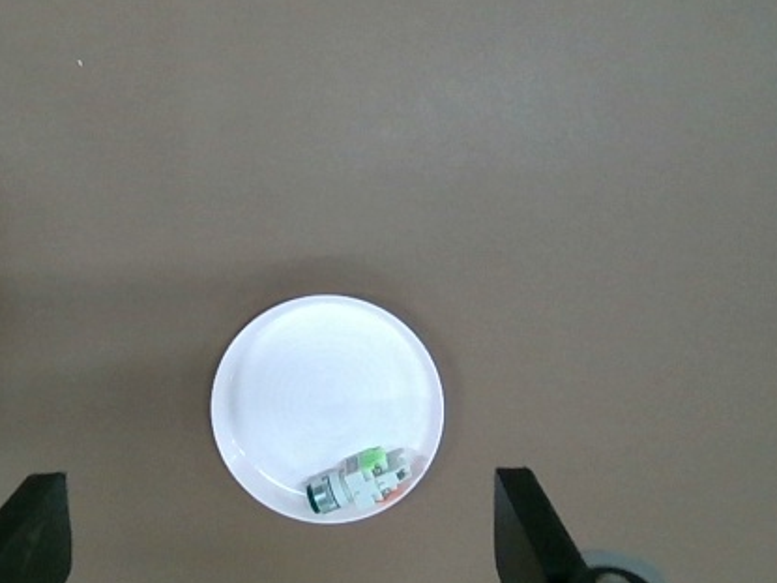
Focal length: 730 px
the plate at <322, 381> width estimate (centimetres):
18.3
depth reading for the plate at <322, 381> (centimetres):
58.5
